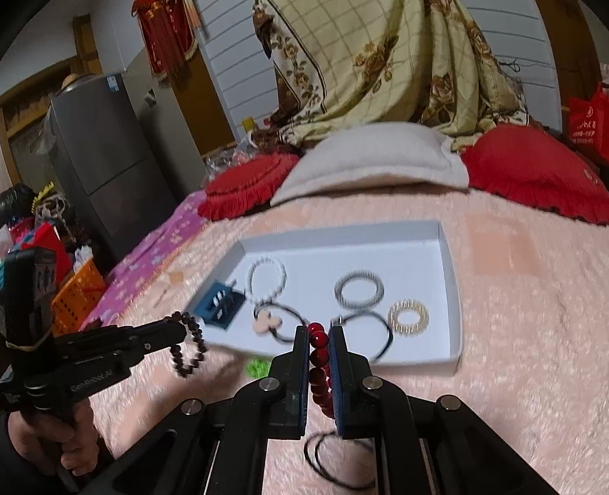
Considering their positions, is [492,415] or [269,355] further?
[269,355]

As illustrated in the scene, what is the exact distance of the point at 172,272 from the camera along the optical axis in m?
0.517

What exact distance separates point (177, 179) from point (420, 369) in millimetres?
2051

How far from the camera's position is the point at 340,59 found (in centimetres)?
83.3

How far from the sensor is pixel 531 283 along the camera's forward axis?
0.198 meters

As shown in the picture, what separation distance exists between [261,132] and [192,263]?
817 millimetres

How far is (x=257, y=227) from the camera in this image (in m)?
0.514

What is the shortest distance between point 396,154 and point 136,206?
4.825 ft

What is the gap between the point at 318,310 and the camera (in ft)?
0.938

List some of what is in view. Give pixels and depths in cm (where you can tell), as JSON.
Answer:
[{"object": "red bracelet", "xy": [319, 362]}, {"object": "white tray", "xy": [450, 291], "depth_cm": 22.5}]

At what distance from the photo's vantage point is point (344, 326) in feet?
0.837

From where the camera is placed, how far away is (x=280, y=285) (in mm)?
343

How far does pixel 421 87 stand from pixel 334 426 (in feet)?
3.391

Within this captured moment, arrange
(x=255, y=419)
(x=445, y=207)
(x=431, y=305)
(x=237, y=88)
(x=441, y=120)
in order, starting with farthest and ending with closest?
(x=237, y=88)
(x=441, y=120)
(x=445, y=207)
(x=431, y=305)
(x=255, y=419)

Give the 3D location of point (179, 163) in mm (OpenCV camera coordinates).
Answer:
(-942, -653, 1674)

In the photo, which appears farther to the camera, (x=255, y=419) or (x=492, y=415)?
(x=492, y=415)

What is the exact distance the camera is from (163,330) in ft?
0.549

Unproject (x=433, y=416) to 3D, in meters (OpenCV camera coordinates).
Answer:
(0.038, 0.048, 0.054)
